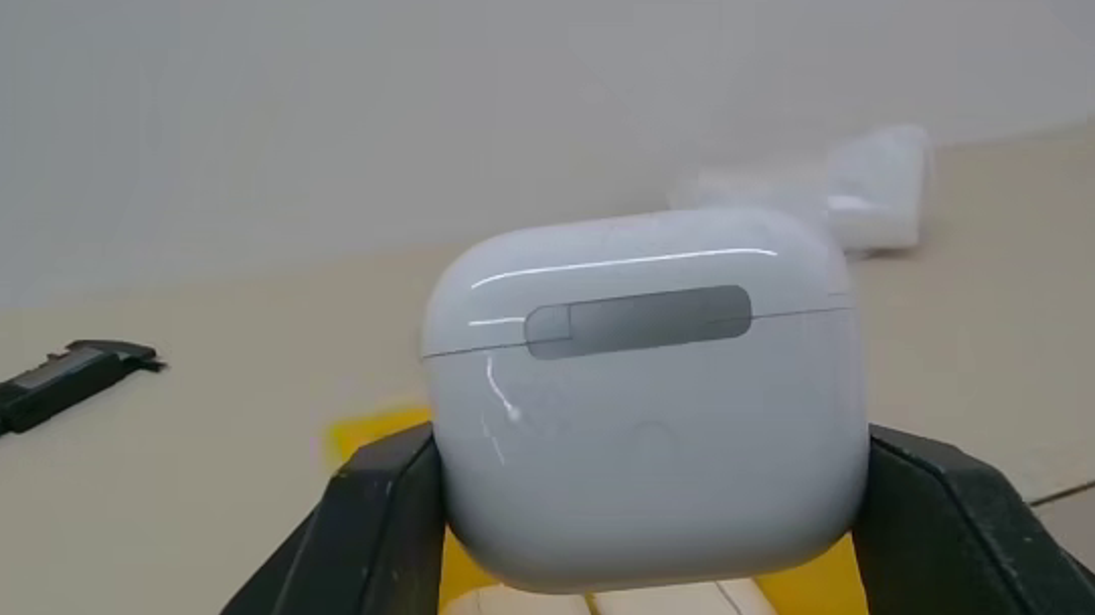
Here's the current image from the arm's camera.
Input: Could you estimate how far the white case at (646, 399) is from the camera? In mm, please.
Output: 88mm
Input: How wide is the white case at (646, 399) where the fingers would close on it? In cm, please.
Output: 4.8cm
